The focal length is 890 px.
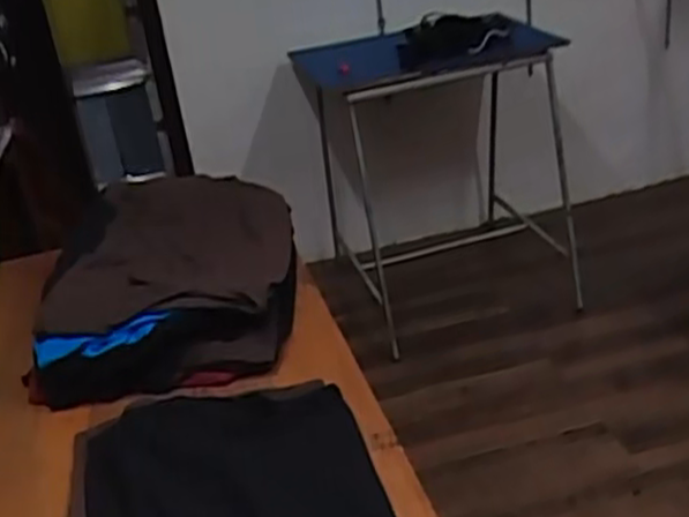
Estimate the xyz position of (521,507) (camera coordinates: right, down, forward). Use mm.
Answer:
(417, 589, 2117)

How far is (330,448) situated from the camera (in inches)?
43.01

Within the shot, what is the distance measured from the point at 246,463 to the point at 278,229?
60.1 cm

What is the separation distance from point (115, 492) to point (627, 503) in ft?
4.849

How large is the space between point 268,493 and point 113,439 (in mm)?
233

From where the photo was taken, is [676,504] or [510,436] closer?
[676,504]

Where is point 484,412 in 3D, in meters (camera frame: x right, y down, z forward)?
(0.382, 0.423, 2.449)

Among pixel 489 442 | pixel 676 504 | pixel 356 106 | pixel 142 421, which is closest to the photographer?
pixel 142 421

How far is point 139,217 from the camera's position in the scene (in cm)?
152.7

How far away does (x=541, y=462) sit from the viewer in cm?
227.4

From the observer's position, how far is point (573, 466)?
2.258 m

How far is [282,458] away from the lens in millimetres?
1092

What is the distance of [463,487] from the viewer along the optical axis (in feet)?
7.110

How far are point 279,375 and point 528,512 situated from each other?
1.082m

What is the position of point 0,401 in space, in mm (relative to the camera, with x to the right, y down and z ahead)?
(-496, 205, 1262)

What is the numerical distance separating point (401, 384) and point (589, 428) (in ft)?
1.758

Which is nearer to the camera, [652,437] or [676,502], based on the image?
[676,502]

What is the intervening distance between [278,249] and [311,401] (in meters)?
0.459

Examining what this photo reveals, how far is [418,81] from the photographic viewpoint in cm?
272.0

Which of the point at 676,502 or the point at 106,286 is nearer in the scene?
the point at 106,286

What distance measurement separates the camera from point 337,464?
42.02 inches

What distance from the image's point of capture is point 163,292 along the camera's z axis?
1275 mm

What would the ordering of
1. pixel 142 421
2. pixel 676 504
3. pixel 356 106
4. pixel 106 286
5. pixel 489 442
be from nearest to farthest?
1. pixel 142 421
2. pixel 106 286
3. pixel 676 504
4. pixel 489 442
5. pixel 356 106
